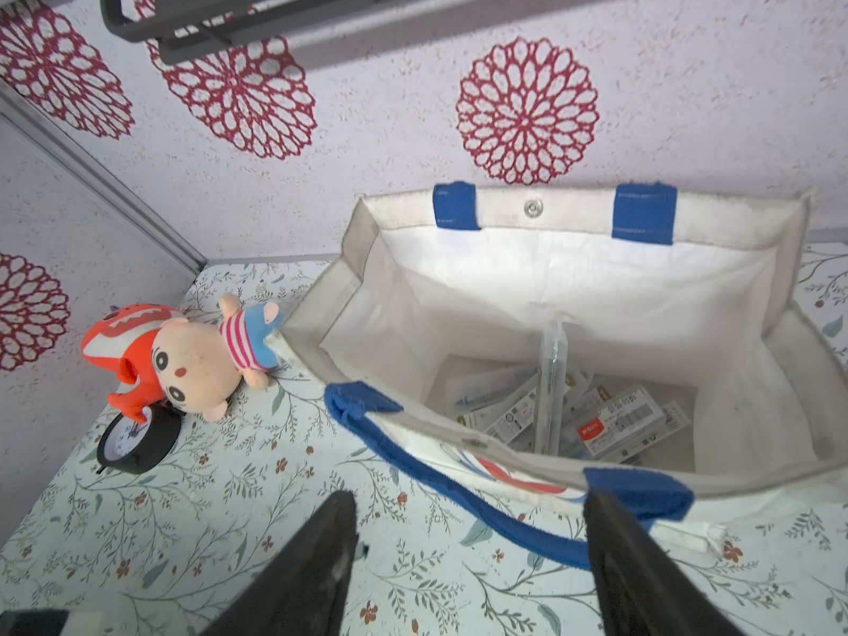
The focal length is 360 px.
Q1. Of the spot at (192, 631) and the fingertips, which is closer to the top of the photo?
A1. The fingertips

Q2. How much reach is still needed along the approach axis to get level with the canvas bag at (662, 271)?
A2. Approx. 16.9 centimeters

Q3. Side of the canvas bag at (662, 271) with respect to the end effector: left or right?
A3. Right

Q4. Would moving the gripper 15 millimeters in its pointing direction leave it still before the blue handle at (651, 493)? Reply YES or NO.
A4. YES

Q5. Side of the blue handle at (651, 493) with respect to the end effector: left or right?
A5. Right

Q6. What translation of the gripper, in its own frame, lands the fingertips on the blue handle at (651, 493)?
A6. Right 7.2 centimeters / down 3.8 centimeters / forward 3.6 centimeters

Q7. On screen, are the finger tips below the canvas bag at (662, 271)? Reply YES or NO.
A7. YES

